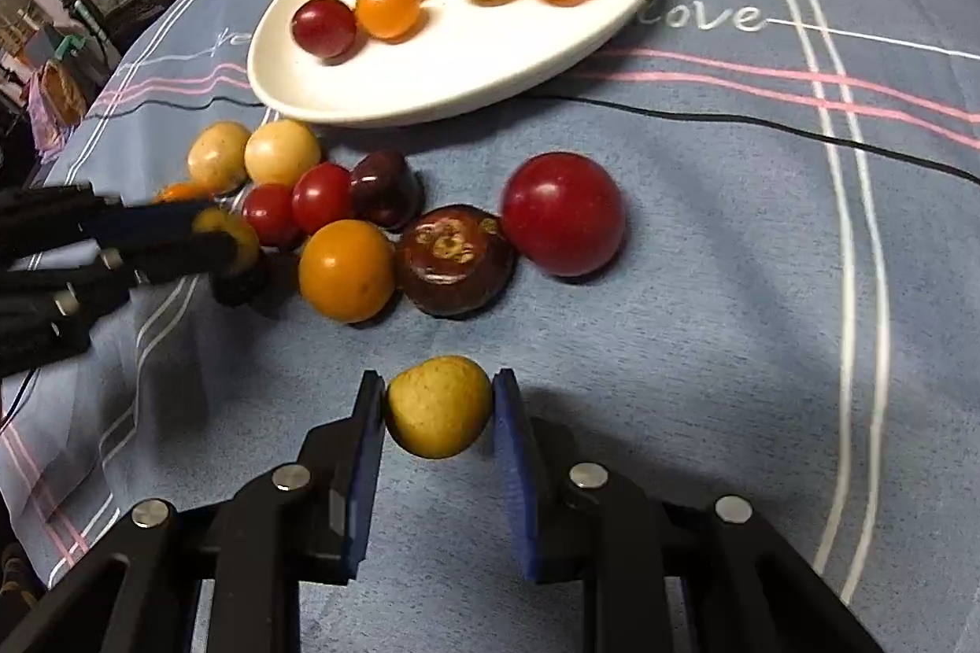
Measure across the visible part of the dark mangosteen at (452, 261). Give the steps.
Actual span ≈ 4.0 cm
Opposite edges: (425, 214), (480, 309)
Apparent span = sqrt((480 - 425)^2 + (309 - 214)^2) = 110 px
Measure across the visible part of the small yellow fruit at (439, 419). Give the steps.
Actual span ≈ 2.5 cm
Opposite edges: (439, 356), (439, 459)
Apparent span = 459 - 356 = 103 px
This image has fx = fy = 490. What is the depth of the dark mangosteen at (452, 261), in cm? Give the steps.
Depth = focal length * actual span / apparent span = 490 * 4.0 / 110 = 17.8 cm
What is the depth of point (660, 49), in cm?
18.8
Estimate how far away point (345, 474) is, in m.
0.080
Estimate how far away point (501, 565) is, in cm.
12.7
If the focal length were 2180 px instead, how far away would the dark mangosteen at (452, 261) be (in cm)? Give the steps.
Depth = focal length * actual span / apparent span = 2180 * 4.0 / 110 = 79.3 cm
